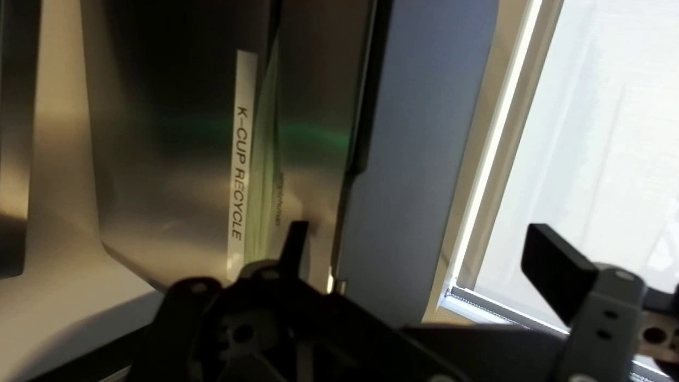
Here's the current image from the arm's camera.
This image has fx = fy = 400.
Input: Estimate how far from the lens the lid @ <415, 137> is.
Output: 18.3 centimeters
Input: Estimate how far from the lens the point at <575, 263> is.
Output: 12.5 centimeters
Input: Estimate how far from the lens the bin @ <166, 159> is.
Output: 22.9 centimeters
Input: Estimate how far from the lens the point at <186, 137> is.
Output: 21.3 centimeters
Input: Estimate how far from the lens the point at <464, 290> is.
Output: 87.5 centimeters
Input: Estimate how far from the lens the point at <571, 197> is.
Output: 76.9 centimeters
